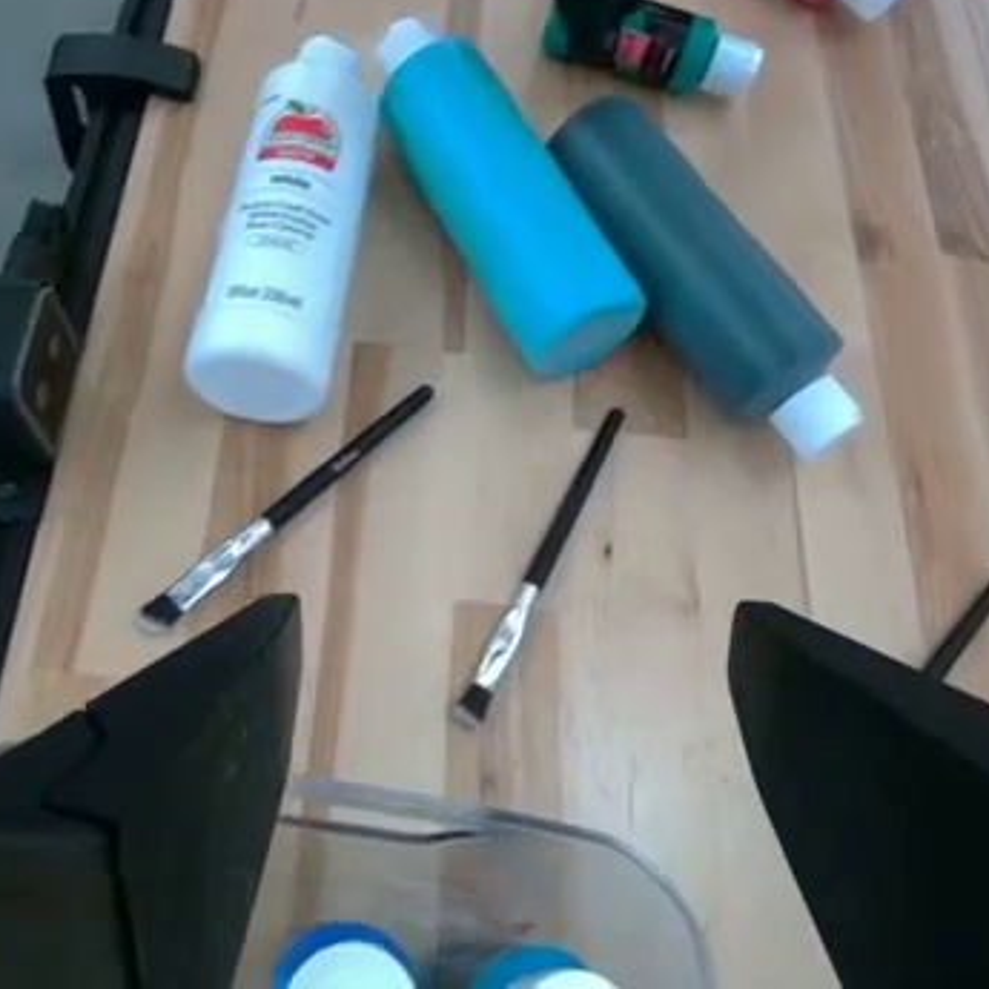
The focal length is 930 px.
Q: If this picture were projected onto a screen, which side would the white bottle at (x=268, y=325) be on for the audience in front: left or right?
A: left
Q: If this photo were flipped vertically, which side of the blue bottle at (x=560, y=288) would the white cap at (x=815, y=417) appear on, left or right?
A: right
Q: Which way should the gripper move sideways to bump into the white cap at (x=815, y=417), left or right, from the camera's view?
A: right
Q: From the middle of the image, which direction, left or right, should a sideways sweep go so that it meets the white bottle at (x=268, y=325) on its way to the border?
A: left
